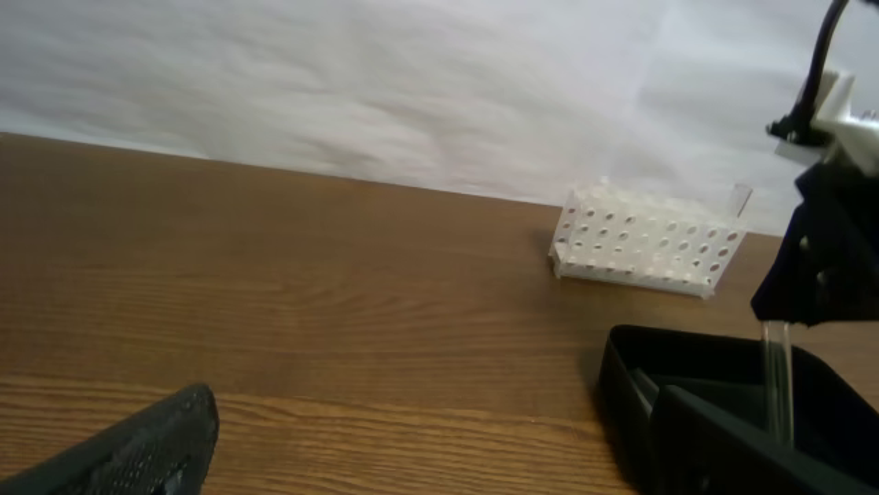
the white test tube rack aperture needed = 0.099 m
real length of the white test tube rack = 0.195 m
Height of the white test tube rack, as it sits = 0.088 m
